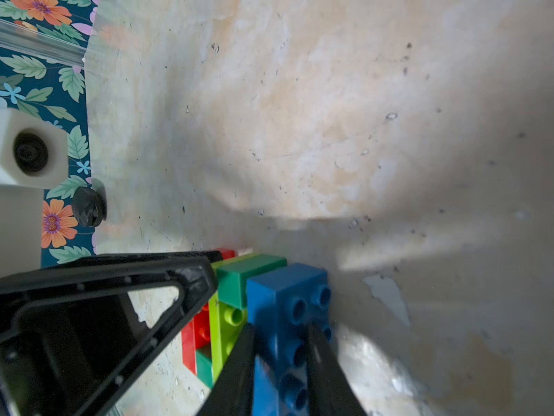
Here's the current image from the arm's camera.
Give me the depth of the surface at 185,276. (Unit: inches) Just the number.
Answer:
4.3
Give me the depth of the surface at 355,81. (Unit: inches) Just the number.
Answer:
3.6
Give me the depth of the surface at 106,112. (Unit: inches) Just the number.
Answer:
15.9
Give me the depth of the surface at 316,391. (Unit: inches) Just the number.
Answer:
2.8
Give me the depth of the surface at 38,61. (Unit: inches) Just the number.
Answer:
21.2
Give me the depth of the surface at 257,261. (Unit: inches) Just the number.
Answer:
4.8
